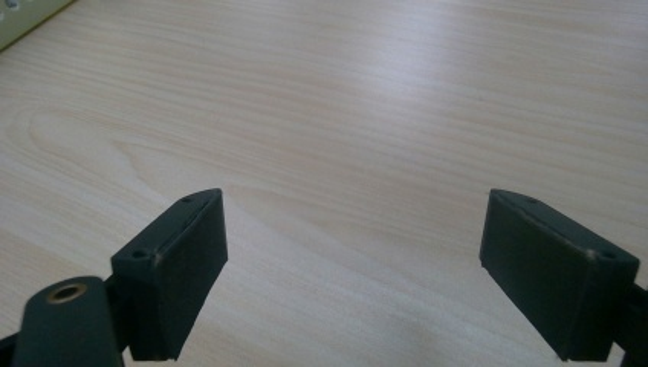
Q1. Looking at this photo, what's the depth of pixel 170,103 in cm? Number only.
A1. 22.1

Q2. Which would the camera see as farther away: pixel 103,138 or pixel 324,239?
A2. pixel 103,138

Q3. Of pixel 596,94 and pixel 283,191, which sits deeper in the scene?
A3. pixel 596,94

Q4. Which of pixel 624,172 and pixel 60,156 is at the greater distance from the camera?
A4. pixel 60,156

